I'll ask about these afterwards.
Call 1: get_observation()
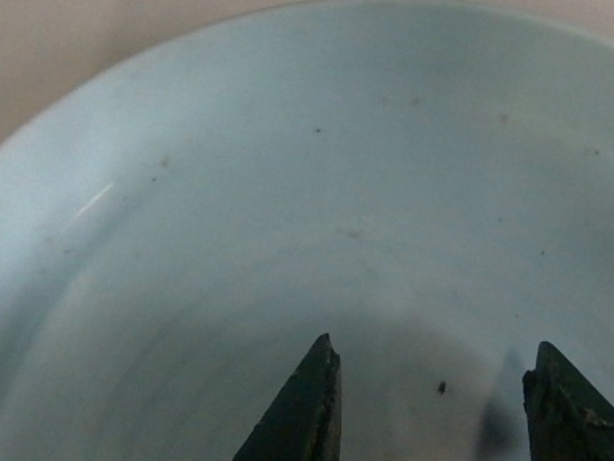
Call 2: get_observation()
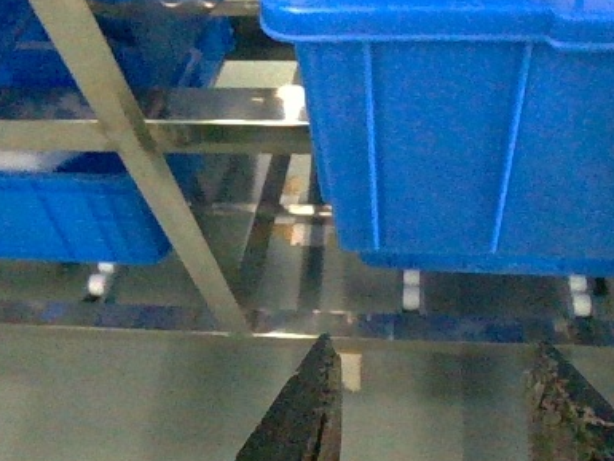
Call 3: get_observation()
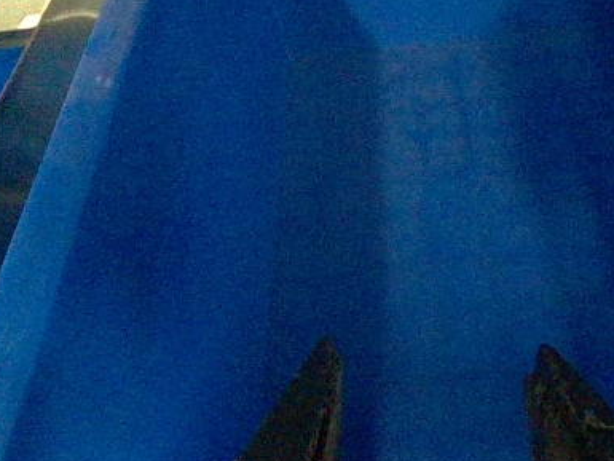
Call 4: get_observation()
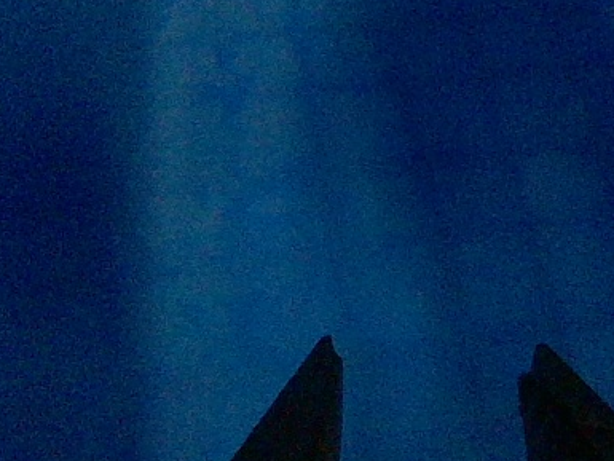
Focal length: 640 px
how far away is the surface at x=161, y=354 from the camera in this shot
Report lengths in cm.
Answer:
20 cm
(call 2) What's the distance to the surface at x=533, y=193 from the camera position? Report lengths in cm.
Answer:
32 cm
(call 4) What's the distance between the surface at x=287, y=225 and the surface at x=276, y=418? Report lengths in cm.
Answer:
14 cm
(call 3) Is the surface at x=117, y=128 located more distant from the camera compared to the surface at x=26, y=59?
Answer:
no
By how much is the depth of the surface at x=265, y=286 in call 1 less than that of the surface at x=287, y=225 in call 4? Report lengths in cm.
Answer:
9 cm
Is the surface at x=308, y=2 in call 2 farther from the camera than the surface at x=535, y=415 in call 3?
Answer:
yes
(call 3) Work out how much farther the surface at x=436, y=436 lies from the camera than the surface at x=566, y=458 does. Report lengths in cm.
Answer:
21 cm
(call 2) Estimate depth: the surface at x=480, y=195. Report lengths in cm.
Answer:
32 cm
